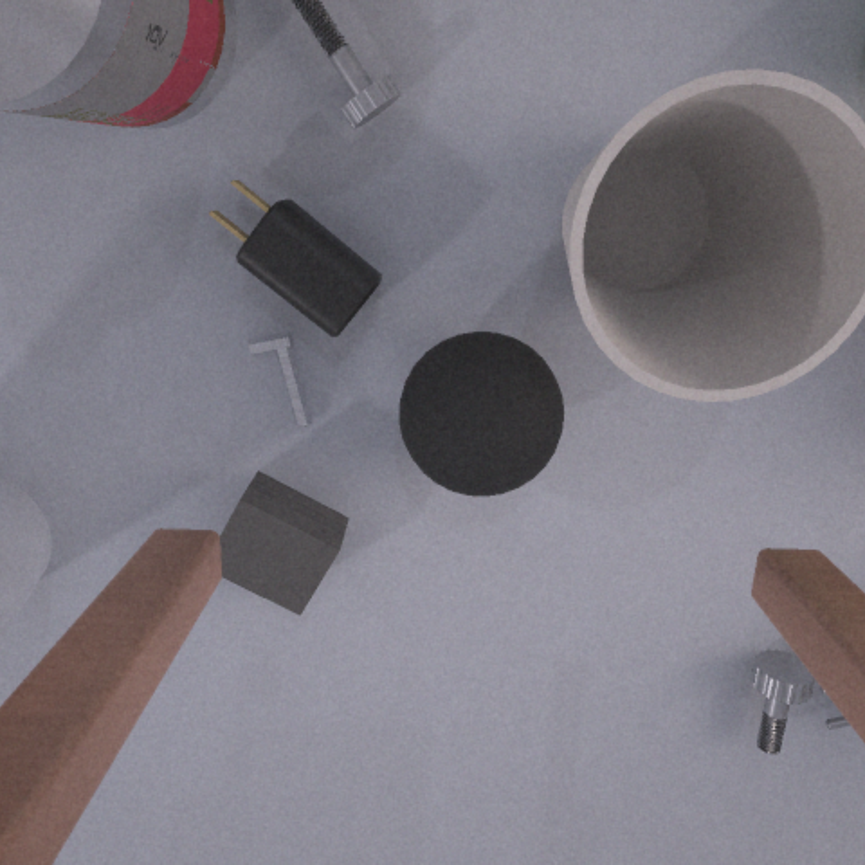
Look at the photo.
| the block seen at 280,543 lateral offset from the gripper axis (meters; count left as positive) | +0.069 |
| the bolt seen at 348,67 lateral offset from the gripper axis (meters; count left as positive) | +0.038 |
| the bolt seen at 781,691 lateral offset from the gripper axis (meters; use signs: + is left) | -0.128 |
